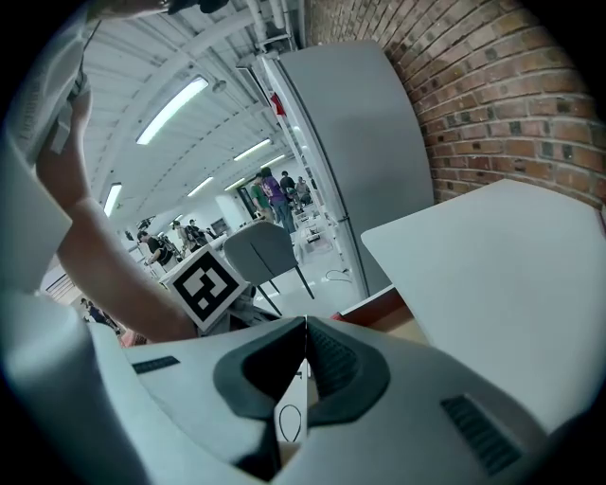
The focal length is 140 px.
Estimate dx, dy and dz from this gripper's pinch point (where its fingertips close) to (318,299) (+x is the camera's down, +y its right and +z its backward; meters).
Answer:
(0.439, 0.125, -1.191)

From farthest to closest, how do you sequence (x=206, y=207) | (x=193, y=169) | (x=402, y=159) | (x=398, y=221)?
(x=206, y=207) → (x=193, y=169) → (x=402, y=159) → (x=398, y=221)

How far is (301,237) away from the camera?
215.3cm

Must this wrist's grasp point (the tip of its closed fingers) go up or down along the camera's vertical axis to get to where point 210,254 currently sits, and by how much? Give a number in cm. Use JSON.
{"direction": "up", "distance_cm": 4.6}

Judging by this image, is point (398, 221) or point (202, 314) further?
point (398, 221)

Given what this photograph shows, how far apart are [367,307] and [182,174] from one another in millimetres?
5089

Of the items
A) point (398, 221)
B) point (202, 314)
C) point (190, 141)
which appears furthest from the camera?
point (190, 141)

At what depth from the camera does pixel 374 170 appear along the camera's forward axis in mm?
550

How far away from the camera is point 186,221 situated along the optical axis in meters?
3.928

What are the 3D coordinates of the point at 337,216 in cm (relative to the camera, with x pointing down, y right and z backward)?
(-14.1, 14.4, -63.8)

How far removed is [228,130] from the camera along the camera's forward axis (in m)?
2.570

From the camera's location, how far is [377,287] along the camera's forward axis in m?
0.823

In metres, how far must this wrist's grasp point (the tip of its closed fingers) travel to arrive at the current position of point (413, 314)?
0.128

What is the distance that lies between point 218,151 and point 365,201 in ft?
14.386

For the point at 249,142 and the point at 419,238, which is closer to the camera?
the point at 419,238

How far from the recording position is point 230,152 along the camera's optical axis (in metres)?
3.490

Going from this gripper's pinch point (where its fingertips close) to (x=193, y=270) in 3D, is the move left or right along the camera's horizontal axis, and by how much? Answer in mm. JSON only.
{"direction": "left", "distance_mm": 104}

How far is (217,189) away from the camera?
3.858 metres

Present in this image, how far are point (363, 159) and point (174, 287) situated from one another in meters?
0.701

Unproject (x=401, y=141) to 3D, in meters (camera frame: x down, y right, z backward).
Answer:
(-0.478, 0.433, -0.488)

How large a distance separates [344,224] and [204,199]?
4835mm

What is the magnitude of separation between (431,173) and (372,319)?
2.667 ft

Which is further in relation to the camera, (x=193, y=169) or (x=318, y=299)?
(x=193, y=169)

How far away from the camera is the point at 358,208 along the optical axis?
2.050 feet

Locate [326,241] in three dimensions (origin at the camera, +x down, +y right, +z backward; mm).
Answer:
(-88, 284, -1997)

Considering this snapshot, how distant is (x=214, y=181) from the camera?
3759mm

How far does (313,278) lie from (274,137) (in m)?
4.109
